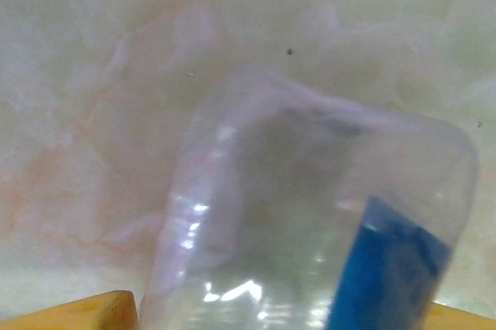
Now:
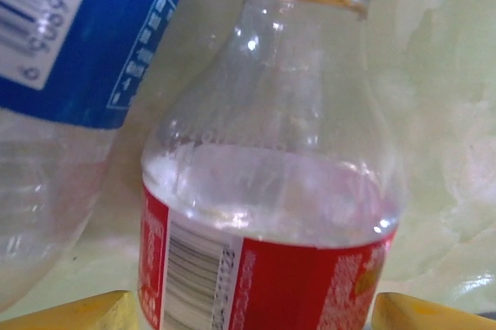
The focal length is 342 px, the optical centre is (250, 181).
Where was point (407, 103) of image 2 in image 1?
out of view
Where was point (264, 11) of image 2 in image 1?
out of view
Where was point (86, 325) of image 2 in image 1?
on the gripper
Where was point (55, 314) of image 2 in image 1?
on the gripper
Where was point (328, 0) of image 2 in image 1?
out of view
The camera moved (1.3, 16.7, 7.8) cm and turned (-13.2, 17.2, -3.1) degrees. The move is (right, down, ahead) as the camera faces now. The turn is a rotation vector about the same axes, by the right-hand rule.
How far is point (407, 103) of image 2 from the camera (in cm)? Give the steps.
In image 1: out of view, so can't triangulate
Estimated depth ≈ 12.0 cm
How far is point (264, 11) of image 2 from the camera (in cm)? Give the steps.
In image 1: out of view, so can't triangulate
Estimated depth ≈ 9.8 cm
